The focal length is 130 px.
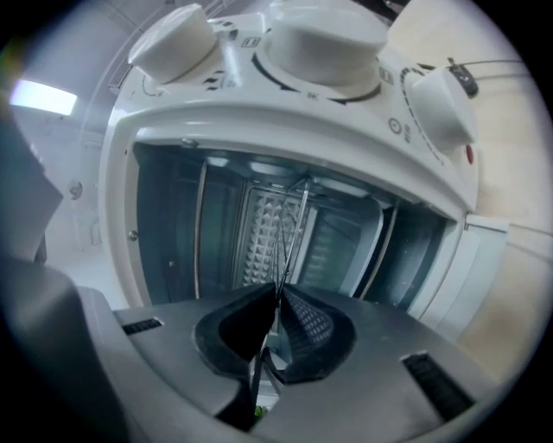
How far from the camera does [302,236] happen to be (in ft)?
0.926

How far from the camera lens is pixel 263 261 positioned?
31.2 cm

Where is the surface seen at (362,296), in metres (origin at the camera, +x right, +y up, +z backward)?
(0.095, -0.088, -0.117)

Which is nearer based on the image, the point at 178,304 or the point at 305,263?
the point at 178,304

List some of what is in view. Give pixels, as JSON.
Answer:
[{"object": "tray", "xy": [346, 246]}]

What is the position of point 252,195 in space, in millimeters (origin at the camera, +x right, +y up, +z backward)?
(-55, 51, -291)

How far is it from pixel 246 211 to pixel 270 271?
159 millimetres

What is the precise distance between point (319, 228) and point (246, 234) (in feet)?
0.546

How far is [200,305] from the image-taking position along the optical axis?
6.0 cm

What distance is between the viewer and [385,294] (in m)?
0.106

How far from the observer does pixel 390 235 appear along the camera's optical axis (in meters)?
0.106

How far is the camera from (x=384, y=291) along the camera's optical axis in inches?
4.24

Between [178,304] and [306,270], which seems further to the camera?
[306,270]

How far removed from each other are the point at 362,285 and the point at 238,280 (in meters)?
0.296

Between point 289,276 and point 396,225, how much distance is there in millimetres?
257

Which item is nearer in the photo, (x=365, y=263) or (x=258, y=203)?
(x=365, y=263)

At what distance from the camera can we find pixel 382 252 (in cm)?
11.0

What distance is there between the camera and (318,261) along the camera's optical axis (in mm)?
273
